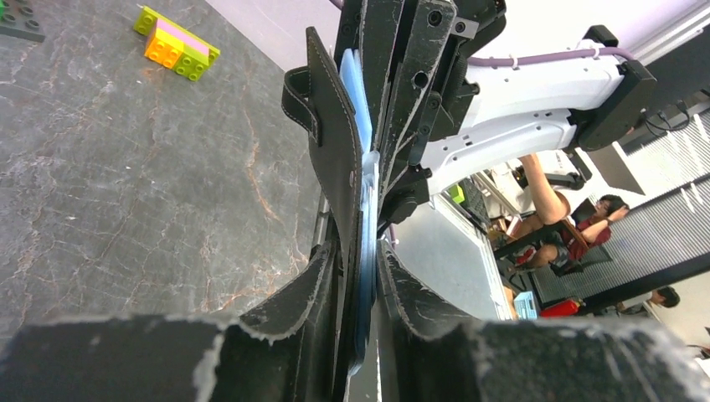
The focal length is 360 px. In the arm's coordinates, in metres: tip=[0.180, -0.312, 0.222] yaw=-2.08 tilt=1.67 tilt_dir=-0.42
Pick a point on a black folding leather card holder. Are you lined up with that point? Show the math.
Black folding leather card holder: pixel (316, 105)
Going straight down, the gripper lands at: (152, 391)
Gap right in the image ~ -0.040 m, ignoring height (the point only appears right of the landing spot because of the viewpoint)
Gap up in the image ~ 0.044 m
Image right, in the arm's axes = (cos(yaw), sin(yaw)) = (cos(-2.08), sin(-2.08)) = (-0.487, -0.873)
Image up, in the arm's axes = (-sin(yaw), cos(yaw)) = (0.873, -0.487)
Move = gap right * image right + gap up * image up = -0.040 * (-0.487, -0.873) + 0.044 * (0.873, -0.487) = (0.058, 0.013) m
Goal = tip + move = (0.180, -0.312) + (0.058, 0.013) = (0.238, -0.299) m
Length of the move = sqrt(0.058**2 + 0.013**2) = 0.059 m
Lined up (within 0.02 m)? 0.059 >= 0.02, so no
